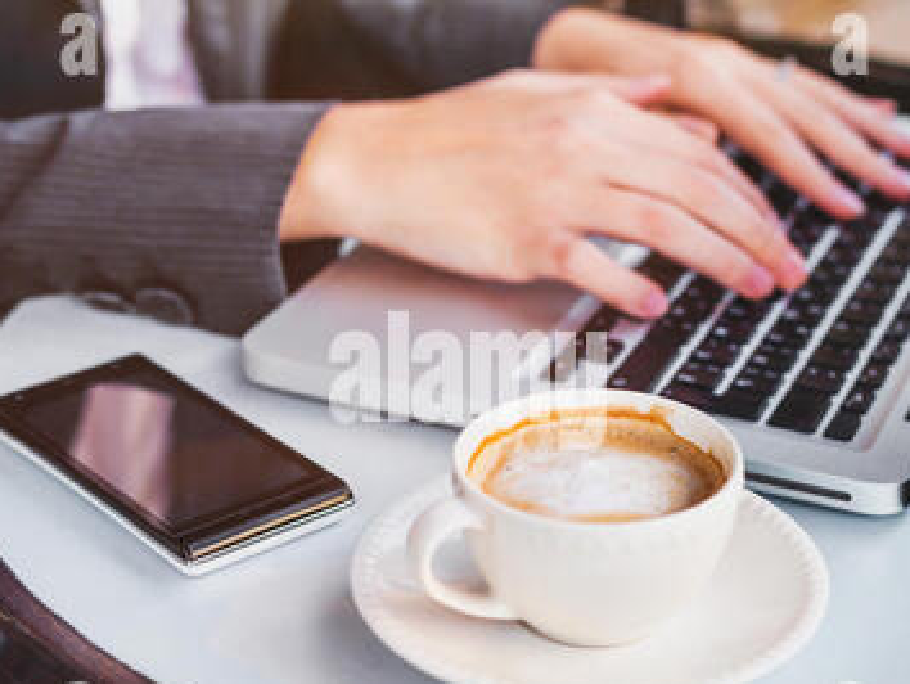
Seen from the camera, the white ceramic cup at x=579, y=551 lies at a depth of 55.9 cm.
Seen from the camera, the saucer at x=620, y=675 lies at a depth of 57.2 cm.
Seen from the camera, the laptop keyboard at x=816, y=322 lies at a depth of 76.3 cm.
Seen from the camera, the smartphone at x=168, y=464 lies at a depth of 66.6 cm.
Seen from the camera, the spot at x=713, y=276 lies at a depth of 79.0 cm.
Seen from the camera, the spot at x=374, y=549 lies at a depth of 62.1 cm.
